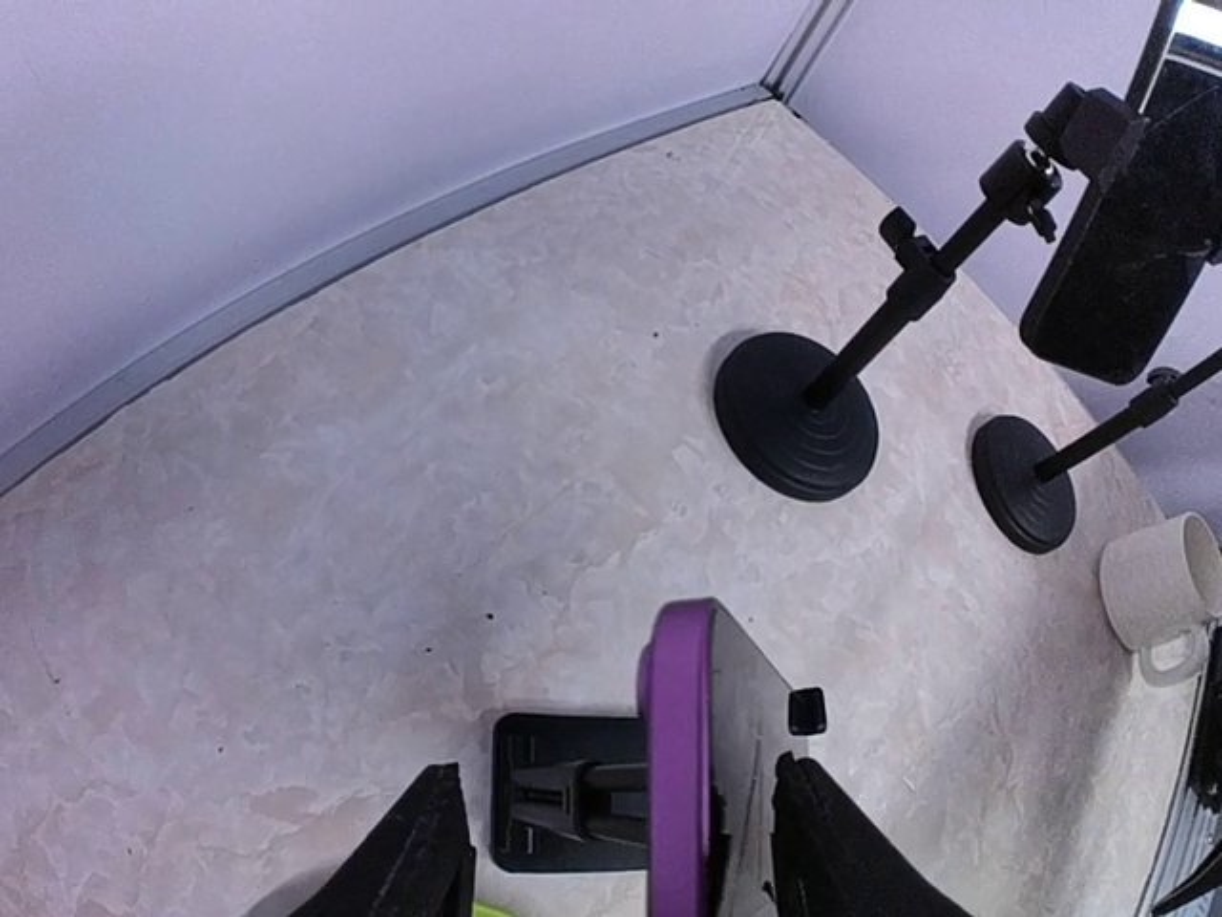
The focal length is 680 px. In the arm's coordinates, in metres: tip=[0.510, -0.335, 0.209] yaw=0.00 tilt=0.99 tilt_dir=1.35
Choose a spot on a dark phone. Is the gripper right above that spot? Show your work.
Dark phone: pixel (1135, 249)
Spot straight below the gripper: (621, 793)
Offset right in the image ~ 0.163 m
Offset up in the image ~ 0.133 m
Image right, in the arm's axes = (cos(yaw), sin(yaw)) = (cos(0.00), sin(0.00)) = (1.000, 0.000)
Image up, in the arm's axes = (-sin(yaw), cos(yaw)) = (0.000, 1.000)
Move = offset right * image right + offset up * image up = 0.163 * (1.000, 0.000) + 0.133 * (0.000, 1.000) = (0.163, 0.133) m
Goal = tip + move = (0.510, -0.335) + (0.163, 0.133) = (0.673, -0.202) m
Length of the move = sqrt(0.163**2 + 0.133**2) = 0.210 m
Lined up (within 0.02 m)? 0.210 >= 0.02, so no
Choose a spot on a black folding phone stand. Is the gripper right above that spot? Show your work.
Black folding phone stand: pixel (791, 402)
Spot straight below the gripper: (621, 793)
Offset right in the image ~ 0.168 m
Offset up in the image ~ 0.214 m
Image right, in the arm's axes = (cos(yaw), sin(yaw)) = (cos(0.00), sin(0.00)) = (1.000, 0.000)
Image up, in the arm's axes = (-sin(yaw), cos(yaw)) = (0.000, 1.000)
Move = offset right * image right + offset up * image up = 0.168 * (1.000, 0.000) + 0.214 * (0.000, 1.000) = (0.168, 0.214) m
Goal = tip + move = (0.510, -0.335) + (0.168, 0.214) = (0.678, -0.121) m
Length of the move = sqrt(0.168**2 + 0.214**2) = 0.272 m
Lined up (within 0.02 m)? 0.272 >= 0.02, so no
